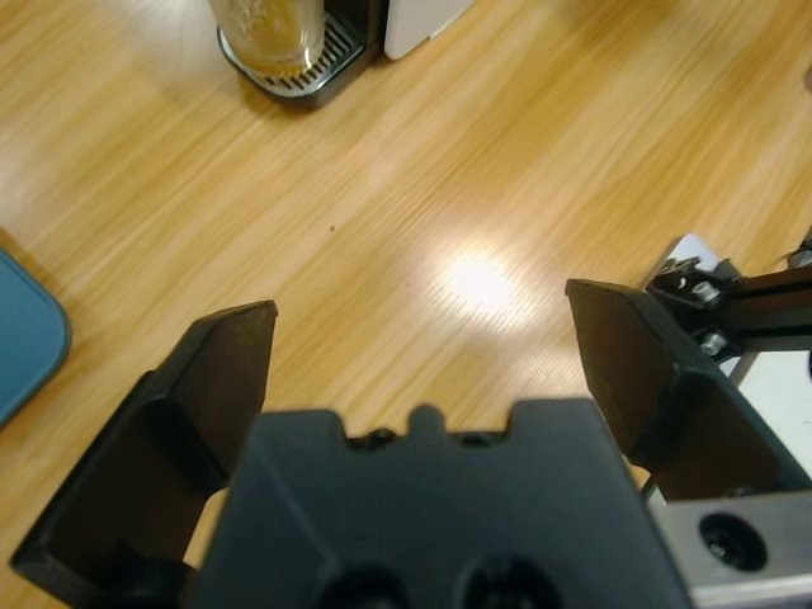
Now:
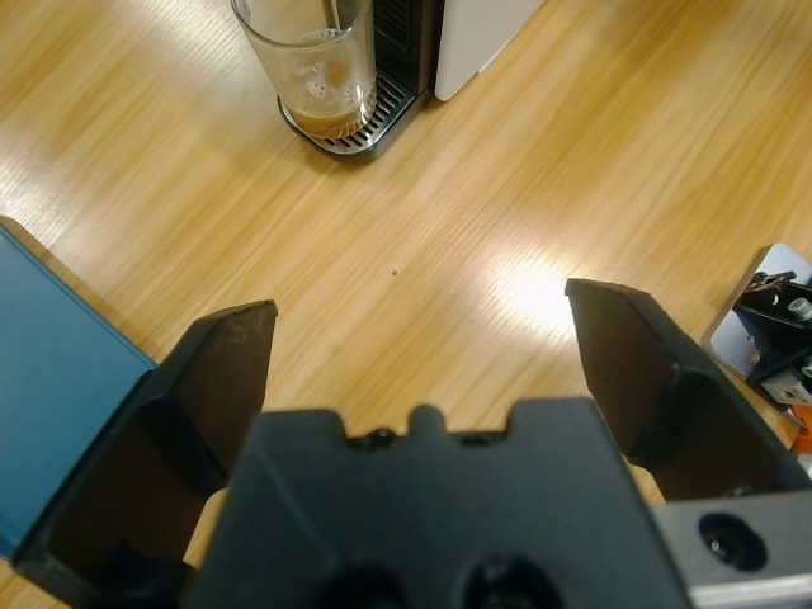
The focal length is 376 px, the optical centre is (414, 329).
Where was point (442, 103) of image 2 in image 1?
[391, 61]
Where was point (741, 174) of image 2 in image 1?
[663, 169]
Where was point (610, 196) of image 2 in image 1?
[546, 176]
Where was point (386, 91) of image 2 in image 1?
[333, 37]
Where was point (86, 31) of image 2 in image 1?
out of view
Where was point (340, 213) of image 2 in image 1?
[278, 161]
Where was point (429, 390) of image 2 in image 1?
[360, 351]
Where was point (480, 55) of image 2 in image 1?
[432, 18]
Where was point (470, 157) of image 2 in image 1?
[416, 121]
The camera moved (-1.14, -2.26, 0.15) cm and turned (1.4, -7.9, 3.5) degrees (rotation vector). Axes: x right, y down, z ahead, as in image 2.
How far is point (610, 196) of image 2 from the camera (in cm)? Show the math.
In image 1: (546, 176)
Lens distortion: small
With the camera's turn undone = (546, 176) rotated by (-1.4, 7.9, -3.5) degrees = (596, 168)
Disparity in y = 168 − 196 = -28 px
Pixels from centre = 168 − 329 = -161 px
Depth = (focal length × move down − pixels from centre × move ahead) / disparity = (376 × (-2.26) − (-161) × 0.15) / (-28) = (-849.76 − (-24.15)) / (-28) = -825.61 / (-28) = 29.5 cm
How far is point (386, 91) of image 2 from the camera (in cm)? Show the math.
In image 1: (333, 37)
Lens distortion: small
With the camera's turn undone = (333, 37) rotated by (-1.4, 7.9, -3.5) degrees = (370, 61)
Disparity in y = 61 − 91 = -30 px
Pixels from centre = 61 − 329 = -268 px
Depth = (focal length × move down − pixels from centre × move ahead) / disparity = (376 × (-2.26) − (-268) × 0.15) / (-30) = (-849.76 − (-40.2)) / (-30) = -809.56 / (-30) = 27.0 cm
